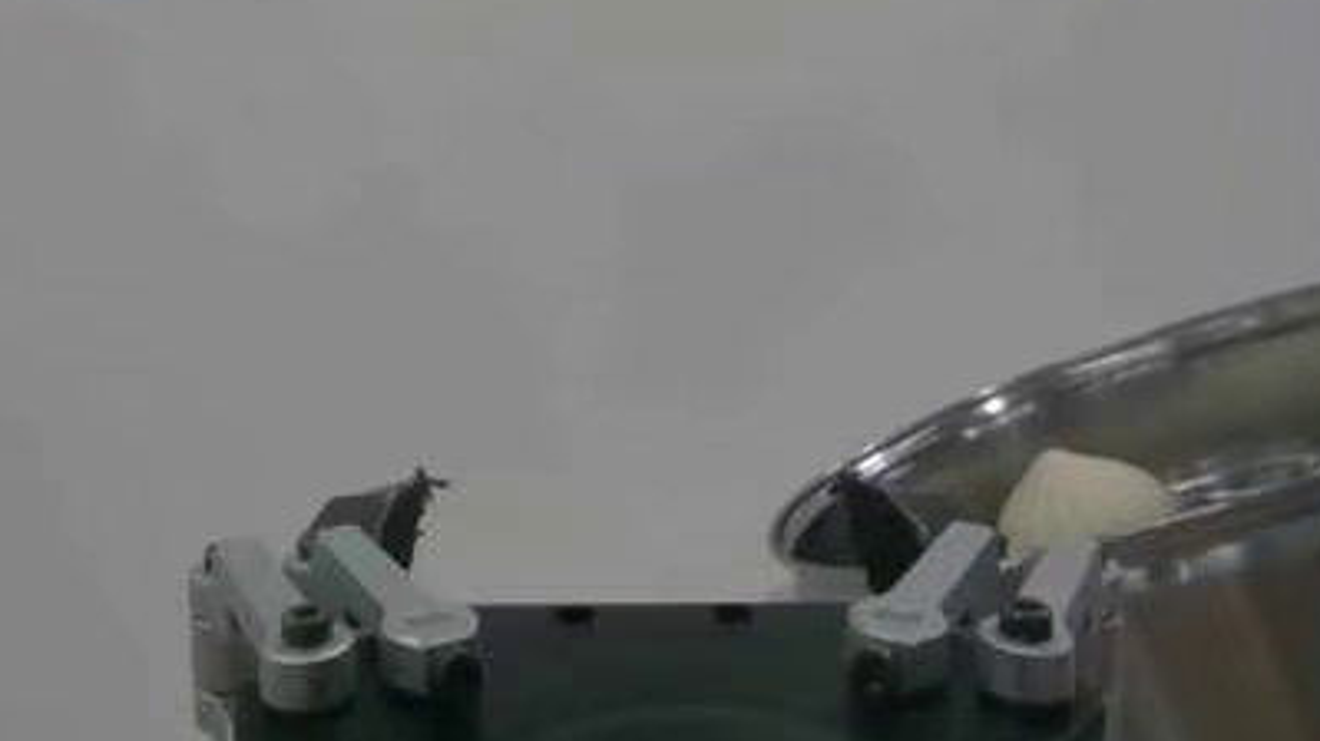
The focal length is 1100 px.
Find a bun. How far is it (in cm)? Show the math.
Location: (1076, 504)
Opposite edges: (1001, 513), (1152, 476)
Span in the image = √((1152 − 1001)² + (513 − 476)²) = 155 px
Real span ≈ 6.4 cm
Depth = focal length × real span ÷ span in the image = 1100 × 6.4 ÷ 155 = 45.4 cm
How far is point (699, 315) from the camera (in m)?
0.75
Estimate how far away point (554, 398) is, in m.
0.73
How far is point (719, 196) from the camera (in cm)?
75.9
